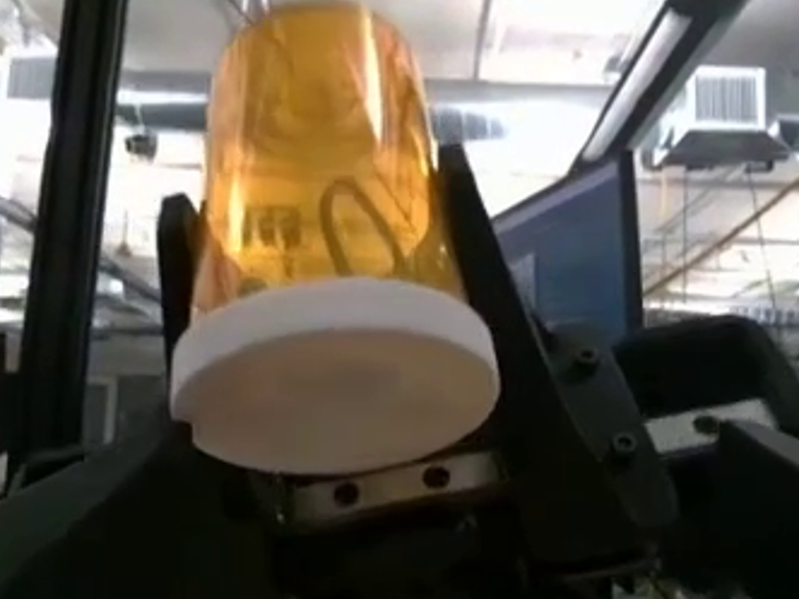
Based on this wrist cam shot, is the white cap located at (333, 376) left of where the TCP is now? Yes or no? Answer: Yes
